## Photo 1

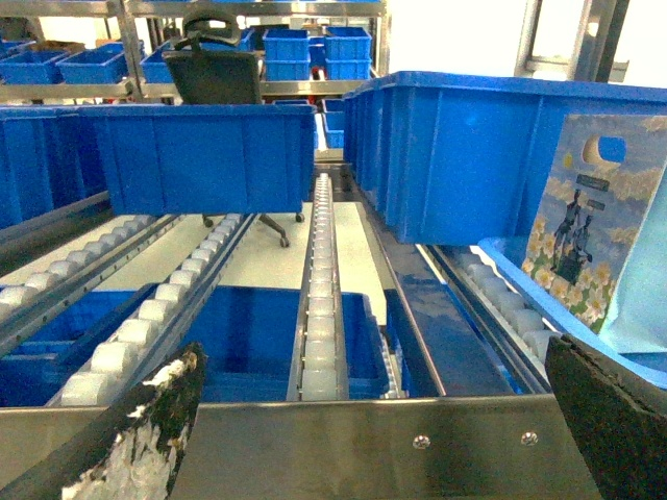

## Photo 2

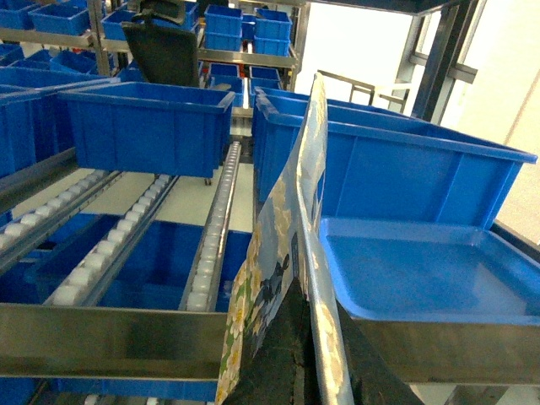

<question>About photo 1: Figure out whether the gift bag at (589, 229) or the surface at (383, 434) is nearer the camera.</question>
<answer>The surface at (383, 434)</answer>
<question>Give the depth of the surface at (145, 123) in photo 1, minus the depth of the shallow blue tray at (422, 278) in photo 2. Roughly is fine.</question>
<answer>142 mm</answer>
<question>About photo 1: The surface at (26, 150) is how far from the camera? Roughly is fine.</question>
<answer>576 mm</answer>
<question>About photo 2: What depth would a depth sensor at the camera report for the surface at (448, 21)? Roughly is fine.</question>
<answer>904 mm</answer>
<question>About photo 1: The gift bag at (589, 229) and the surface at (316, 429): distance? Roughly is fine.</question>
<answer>236 mm</answer>
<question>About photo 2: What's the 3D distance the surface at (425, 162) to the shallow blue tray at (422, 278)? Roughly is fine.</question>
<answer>181 mm</answer>
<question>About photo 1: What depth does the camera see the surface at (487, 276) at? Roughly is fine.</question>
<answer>428 mm</answer>
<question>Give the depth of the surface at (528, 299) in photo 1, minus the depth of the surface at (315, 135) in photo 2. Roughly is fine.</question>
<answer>194 mm</answer>
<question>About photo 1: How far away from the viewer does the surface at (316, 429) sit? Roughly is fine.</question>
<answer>210 mm</answer>
